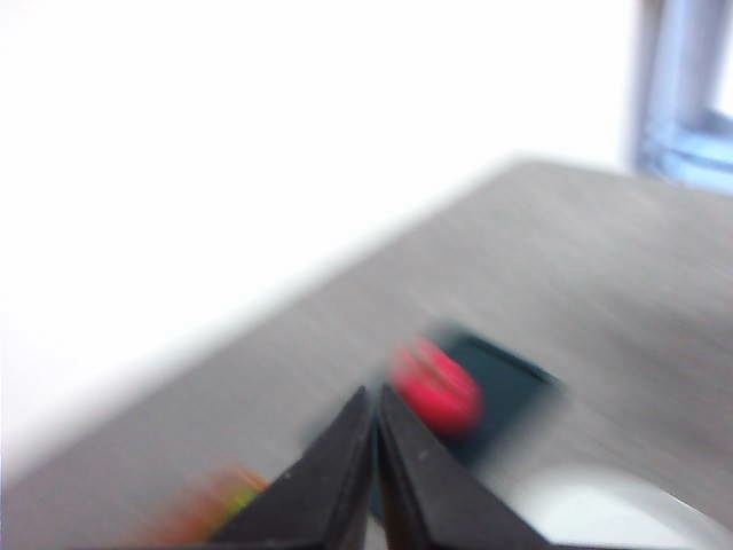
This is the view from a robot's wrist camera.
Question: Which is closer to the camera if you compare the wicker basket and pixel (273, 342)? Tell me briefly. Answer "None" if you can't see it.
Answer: None

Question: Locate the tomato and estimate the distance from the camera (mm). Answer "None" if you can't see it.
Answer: (438, 385), 567 millimeters

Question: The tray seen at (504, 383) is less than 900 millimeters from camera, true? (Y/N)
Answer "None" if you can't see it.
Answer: Y

